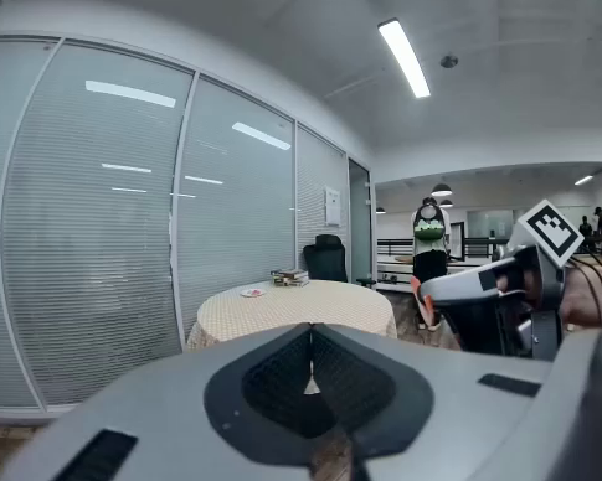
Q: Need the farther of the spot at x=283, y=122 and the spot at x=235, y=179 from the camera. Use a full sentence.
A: Of the spot at x=283, y=122 and the spot at x=235, y=179, the camera is farther from the spot at x=283, y=122.
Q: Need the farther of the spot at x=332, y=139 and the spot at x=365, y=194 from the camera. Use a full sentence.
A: Of the spot at x=332, y=139 and the spot at x=365, y=194, the camera is farther from the spot at x=365, y=194.
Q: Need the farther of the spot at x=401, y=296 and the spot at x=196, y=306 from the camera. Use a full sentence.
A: Of the spot at x=401, y=296 and the spot at x=196, y=306, the camera is farther from the spot at x=401, y=296.
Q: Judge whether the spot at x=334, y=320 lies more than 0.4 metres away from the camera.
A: Yep.
